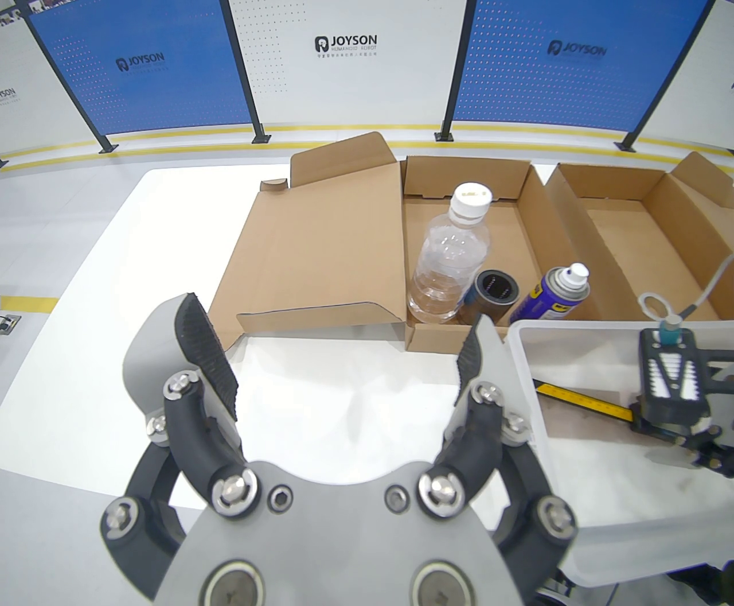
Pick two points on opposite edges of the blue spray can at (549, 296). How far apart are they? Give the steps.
Real span ≈ 4.6 cm
Opposite edges: (537, 284), (568, 314)
Span in the image = sqrt((568 - 537)^2 + (314 - 284)^2) = 43 px
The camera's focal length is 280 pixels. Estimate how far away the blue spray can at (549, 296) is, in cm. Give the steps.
Distance = focal length * real span / span in the image = 280 * 4.6 / 43 = 30.0 cm
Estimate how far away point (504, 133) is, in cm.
209.9
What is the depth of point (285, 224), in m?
0.46
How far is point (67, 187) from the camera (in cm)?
203.3
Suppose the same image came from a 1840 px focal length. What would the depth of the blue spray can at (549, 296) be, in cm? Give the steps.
Distance = focal length * real span / span in the image = 1840 * 4.6 / 43 = 196.8 cm
